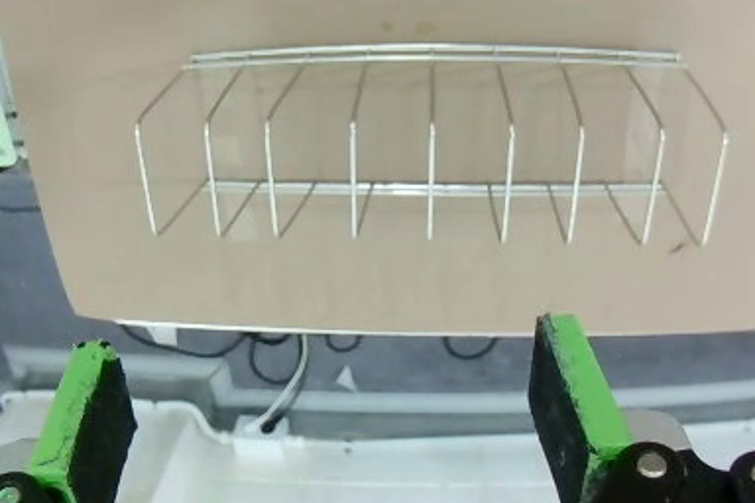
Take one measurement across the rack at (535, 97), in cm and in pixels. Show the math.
True size ≈ 12.5 cm
Edge pixels: (429, 239), (433, 44)
Size in the image = √((433 − 429)² + (239 − 44)²) = 195 px
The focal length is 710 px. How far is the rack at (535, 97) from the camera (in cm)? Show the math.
Distance = focal length × true size / size in the image = 710 × 12.5 / 195 = 45.5 cm
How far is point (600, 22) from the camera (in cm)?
39.0
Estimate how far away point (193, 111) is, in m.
0.451
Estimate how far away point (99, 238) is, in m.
0.506
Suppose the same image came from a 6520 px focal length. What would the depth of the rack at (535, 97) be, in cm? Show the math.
Distance = focal length × true size / size in the image = 6520 × 12.5 / 195 = 417.9 cm
